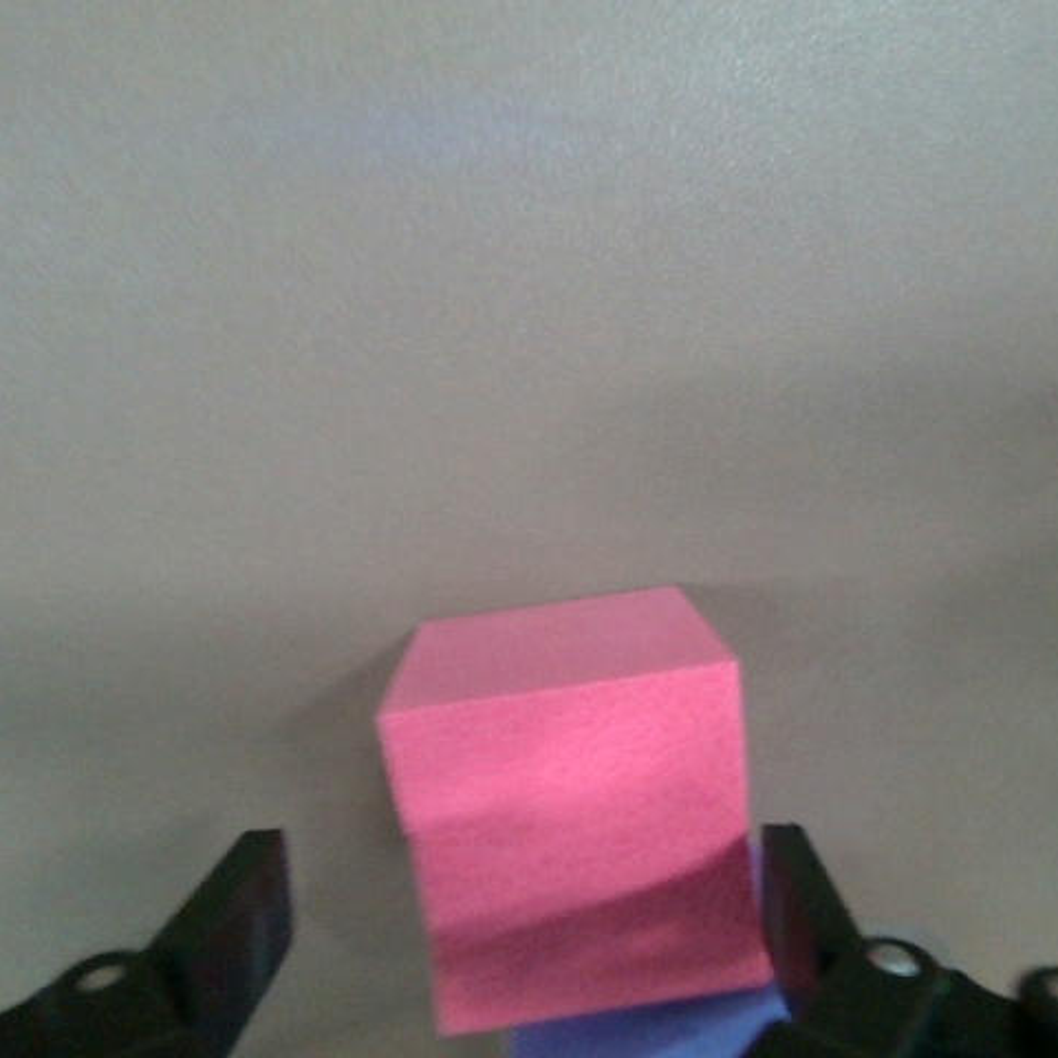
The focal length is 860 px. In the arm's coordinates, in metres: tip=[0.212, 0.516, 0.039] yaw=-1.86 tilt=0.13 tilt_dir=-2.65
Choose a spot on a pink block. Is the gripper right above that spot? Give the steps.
Pink block: at (569, 796)
Spot straight below the gripper: (529, 842)
Offset right in the image ≈ 0.007 m
Offset up in the image ≈ 0.019 m
Image right, in the arm's axes = (cos(yaw), sin(yaw)) = (cos(-1.86), sin(-1.86)) = (-0.285, -0.958)
Image up, in the arm's axes = (-sin(yaw), cos(yaw)) = (0.958, -0.285)
Move = offset right × image right + offset up × image up = 0.007 × (-0.285, -0.958) + 0.019 × (0.958, -0.285) = (0.016, -0.012) m
Target = tip + move = (0.212, 0.516) + (0.016, -0.012) = (0.228, 0.504) m
Distance to move = √(0.016² + (-0.012)²) = 0.02000 m
Lined up (within 0.02 m)? 0.02000 ≥ 0.02, so no
